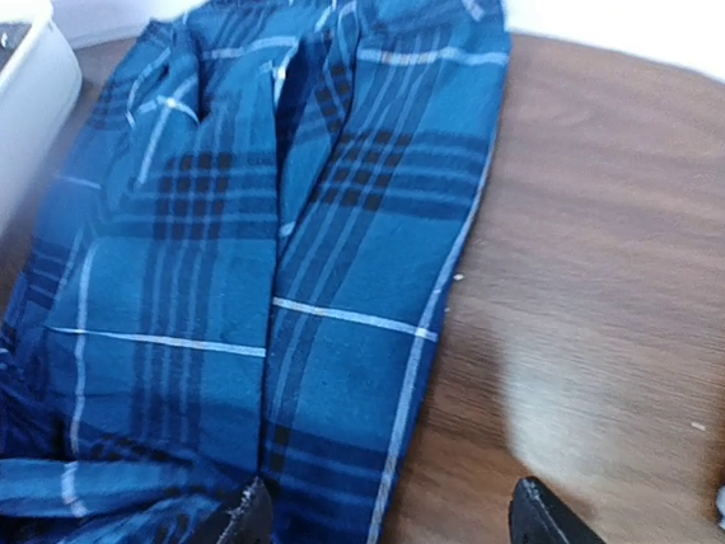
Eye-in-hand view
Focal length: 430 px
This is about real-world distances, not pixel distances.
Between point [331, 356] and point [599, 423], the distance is 98 mm.
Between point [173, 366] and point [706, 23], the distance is 310 mm.
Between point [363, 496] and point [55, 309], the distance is 172 mm.
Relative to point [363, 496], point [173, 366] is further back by 22 mm.
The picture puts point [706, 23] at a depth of 153 mm.
